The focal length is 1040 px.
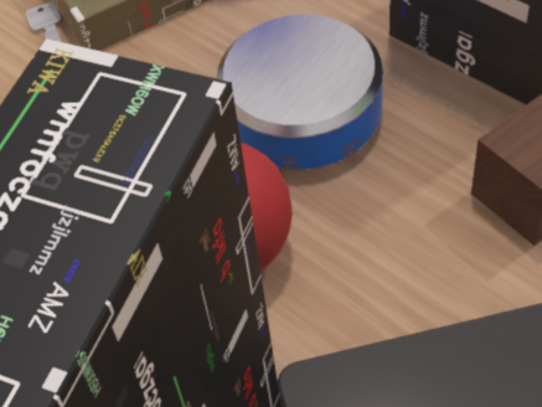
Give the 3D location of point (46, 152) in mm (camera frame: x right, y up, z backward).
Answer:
(-61, 14, -278)

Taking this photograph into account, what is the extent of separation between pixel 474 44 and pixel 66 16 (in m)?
0.235

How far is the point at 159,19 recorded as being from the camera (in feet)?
2.007

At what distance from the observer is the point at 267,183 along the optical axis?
468 mm

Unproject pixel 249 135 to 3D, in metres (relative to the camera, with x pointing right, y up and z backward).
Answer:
(-0.011, 0.034, -0.526)

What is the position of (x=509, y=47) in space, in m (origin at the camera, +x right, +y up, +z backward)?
(0.118, 0.077, -0.534)

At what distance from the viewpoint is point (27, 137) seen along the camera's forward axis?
28.2 cm

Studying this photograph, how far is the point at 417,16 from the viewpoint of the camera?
56.5 centimetres

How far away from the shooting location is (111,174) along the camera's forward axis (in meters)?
0.272

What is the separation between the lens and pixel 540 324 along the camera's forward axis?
468 millimetres

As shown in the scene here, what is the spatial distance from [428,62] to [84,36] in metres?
0.193

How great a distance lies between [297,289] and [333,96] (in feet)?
0.325

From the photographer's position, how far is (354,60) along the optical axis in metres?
0.535

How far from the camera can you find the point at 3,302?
250 millimetres

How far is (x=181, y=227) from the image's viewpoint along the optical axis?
0.281 m
